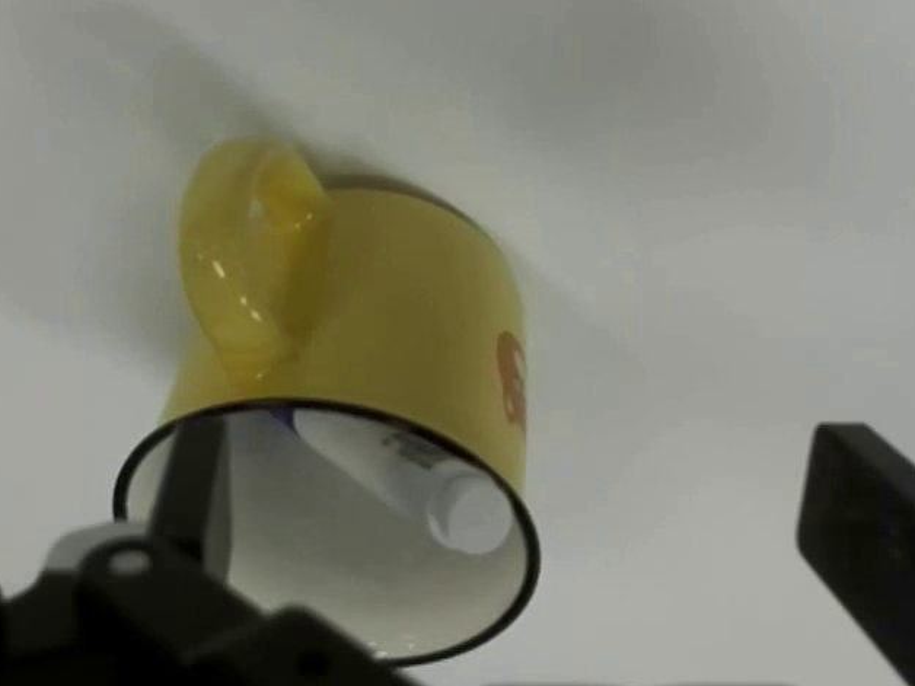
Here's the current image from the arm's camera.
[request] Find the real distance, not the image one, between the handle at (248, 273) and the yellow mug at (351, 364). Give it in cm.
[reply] roughly 2.8 cm
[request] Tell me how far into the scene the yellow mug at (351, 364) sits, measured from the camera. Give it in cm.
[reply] 21.6 cm from the camera.
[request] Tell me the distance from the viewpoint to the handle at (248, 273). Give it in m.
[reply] The camera is 0.217 m from the handle at (248, 273).
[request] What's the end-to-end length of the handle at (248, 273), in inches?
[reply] around 2.0 in
